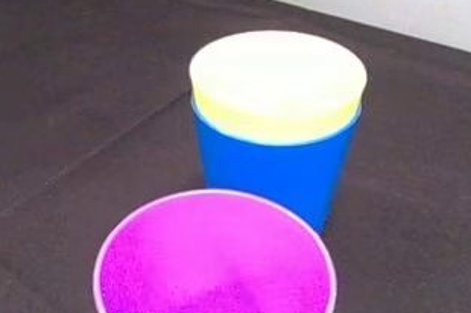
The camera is 197 mm above the table.
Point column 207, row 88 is 92 mm above the table.
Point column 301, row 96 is 92 mm above the table.
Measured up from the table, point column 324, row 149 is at 77 mm.
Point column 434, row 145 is 0 mm above the table.
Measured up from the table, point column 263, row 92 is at 92 mm.
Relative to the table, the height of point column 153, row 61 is 0 mm.
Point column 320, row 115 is 91 mm above the table.
